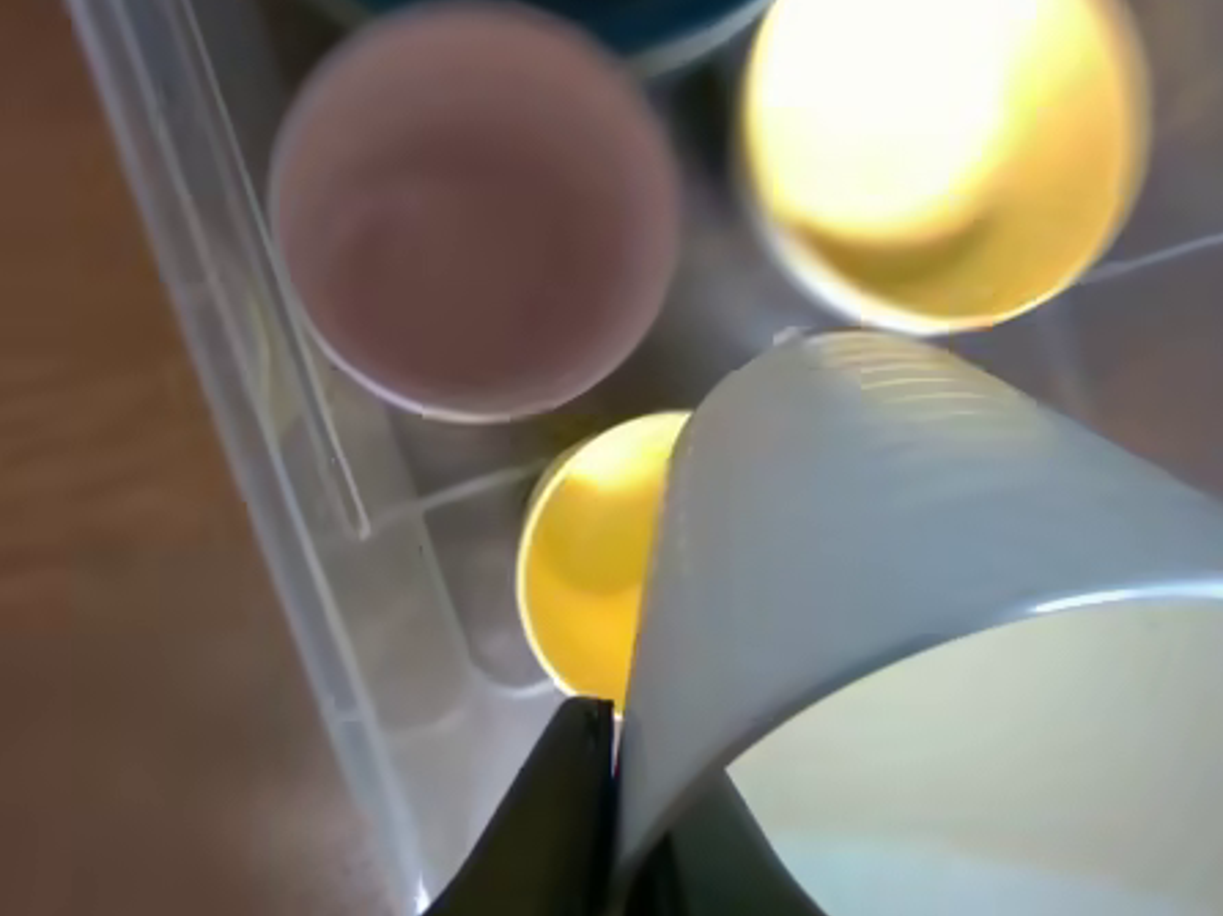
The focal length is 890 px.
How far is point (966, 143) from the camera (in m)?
0.311
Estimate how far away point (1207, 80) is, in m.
0.352
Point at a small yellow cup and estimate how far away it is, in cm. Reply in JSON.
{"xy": [585, 549], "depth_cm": 29.0}
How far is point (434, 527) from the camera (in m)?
0.299
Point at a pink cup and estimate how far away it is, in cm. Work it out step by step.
Location: (467, 207)
Endpoints: (383, 17), (573, 397)
Apparent span = sqrt((573 - 383)**2 + (397 - 17)**2) = 425 px
Physical span ~ 7.9 cm
Depth = focal length * physical span / apparent span = 890 * 7.9 / 425 = 16.5 cm
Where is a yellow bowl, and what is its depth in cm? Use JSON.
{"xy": [944, 111], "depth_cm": 31.0}
